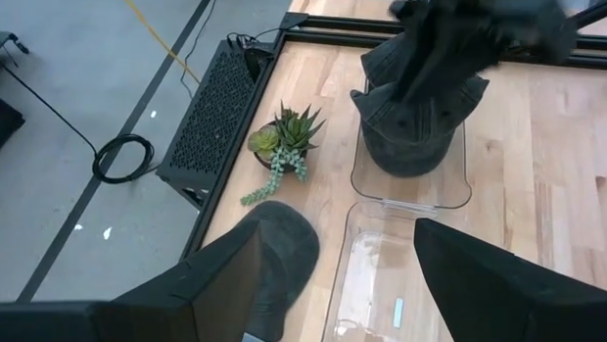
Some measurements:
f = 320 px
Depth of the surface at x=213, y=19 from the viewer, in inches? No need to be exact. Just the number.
90
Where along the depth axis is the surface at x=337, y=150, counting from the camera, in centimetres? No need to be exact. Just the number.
62
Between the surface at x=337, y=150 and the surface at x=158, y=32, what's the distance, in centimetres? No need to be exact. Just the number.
220
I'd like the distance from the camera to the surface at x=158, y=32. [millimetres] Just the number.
2261
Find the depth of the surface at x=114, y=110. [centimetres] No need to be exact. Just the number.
195
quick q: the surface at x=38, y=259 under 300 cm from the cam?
yes
